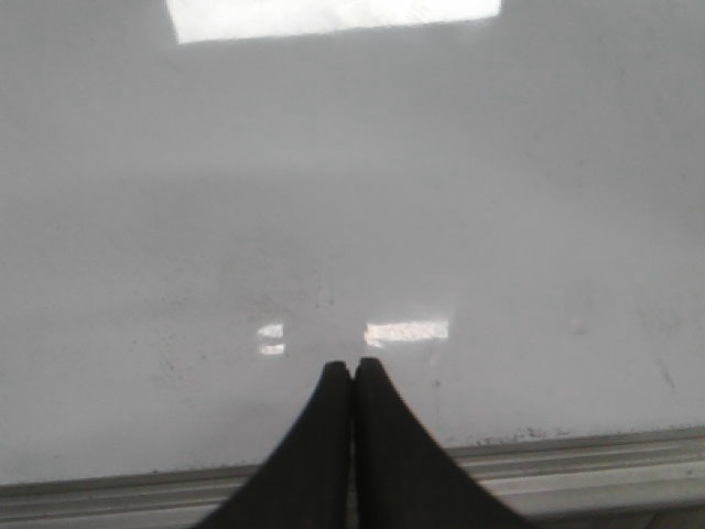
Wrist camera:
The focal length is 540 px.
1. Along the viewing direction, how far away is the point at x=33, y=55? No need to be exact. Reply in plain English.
Looks like 15 centimetres.
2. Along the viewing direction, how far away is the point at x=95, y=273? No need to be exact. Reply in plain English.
Looks like 14 centimetres.
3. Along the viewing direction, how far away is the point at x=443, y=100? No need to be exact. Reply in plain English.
Looks like 15 centimetres.
